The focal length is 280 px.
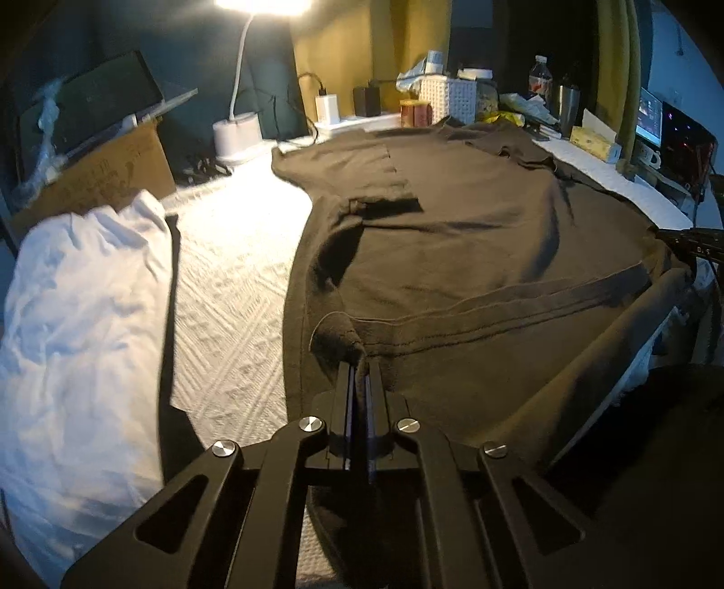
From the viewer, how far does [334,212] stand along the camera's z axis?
24.2 centimetres

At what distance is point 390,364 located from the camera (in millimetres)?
145

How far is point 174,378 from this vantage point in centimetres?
14.2

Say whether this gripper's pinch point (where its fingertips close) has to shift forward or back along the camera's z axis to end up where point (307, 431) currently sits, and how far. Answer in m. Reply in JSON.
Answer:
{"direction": "back", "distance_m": 0.056}

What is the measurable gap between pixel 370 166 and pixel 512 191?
186 mm

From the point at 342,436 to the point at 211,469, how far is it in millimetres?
39

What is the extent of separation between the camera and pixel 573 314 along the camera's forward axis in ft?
0.527

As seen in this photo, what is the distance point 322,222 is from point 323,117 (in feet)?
1.169

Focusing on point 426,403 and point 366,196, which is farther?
point 366,196

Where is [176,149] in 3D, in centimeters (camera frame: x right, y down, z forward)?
(-33.9, -27.8, 37.5)

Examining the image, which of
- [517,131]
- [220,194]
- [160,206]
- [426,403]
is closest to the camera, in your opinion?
[426,403]

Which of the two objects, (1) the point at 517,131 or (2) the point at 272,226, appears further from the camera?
(1) the point at 517,131

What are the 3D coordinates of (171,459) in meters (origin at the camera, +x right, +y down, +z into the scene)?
(-0.099, 0.084, 0.102)

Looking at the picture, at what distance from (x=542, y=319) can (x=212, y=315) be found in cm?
23.0

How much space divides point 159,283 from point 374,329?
0.176m

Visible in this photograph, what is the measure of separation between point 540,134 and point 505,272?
0.568 m

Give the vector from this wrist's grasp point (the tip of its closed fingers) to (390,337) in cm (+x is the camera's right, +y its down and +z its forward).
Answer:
(1.8, -1.3, 2.4)

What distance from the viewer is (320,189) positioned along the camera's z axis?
28.3 centimetres

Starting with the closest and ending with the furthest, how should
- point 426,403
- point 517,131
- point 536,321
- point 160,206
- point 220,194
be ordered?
point 426,403 → point 536,321 → point 160,206 → point 220,194 → point 517,131

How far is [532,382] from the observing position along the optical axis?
0.420 ft

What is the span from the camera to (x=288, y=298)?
0.180m

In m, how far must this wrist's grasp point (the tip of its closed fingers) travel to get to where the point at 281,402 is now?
0.046

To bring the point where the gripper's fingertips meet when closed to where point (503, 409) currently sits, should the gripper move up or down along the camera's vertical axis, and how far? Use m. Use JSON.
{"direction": "down", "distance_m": 0.021}

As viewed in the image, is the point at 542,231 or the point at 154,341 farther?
the point at 542,231

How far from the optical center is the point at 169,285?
18.6 cm

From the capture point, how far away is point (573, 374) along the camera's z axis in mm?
114

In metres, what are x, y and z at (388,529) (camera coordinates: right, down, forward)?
(0.013, 0.100, 0.089)
